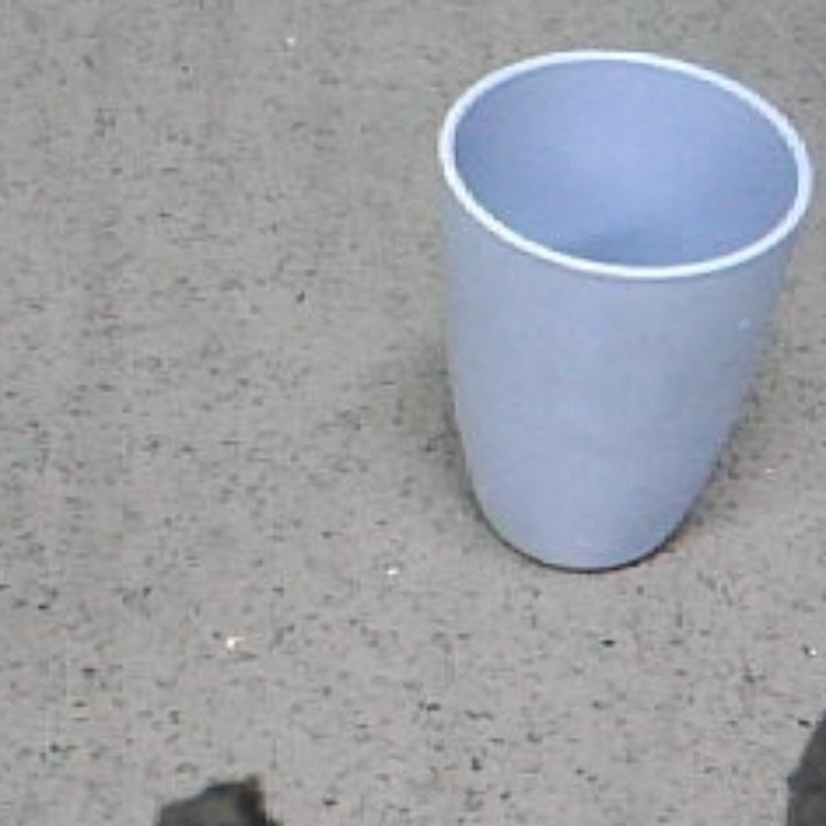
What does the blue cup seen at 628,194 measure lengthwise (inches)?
4.6

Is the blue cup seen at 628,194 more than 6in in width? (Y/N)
N

